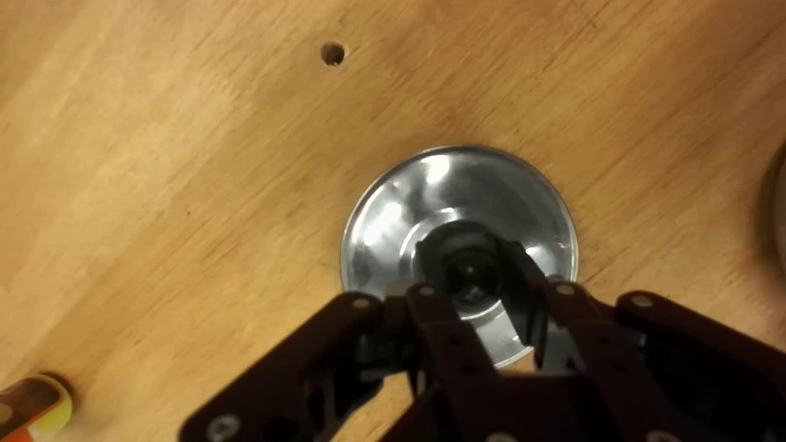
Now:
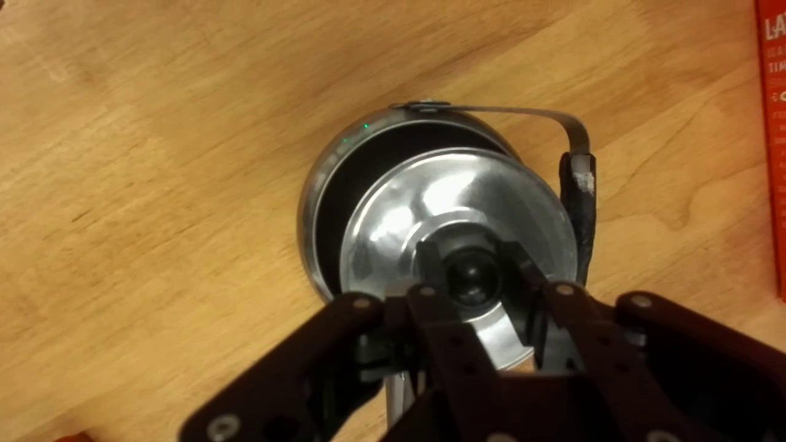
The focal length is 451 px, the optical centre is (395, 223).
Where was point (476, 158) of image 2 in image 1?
moved
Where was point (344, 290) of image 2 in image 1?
moved
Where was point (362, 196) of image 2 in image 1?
moved
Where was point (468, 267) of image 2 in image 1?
moved
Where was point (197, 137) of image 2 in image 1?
[593, 154]
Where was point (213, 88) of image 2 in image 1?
[606, 83]
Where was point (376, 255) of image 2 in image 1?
moved
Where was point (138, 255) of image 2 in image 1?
hidden
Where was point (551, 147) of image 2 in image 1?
out of view
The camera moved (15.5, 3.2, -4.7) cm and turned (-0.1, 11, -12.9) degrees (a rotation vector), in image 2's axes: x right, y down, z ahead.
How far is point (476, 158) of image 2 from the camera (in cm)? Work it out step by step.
In image 1: it moved, so can't triangulate
Depth by eye ≈ 17.4 cm
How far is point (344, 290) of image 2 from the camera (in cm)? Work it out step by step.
In image 1: it moved, so can't triangulate
Depth by eye ≈ 18.6 cm
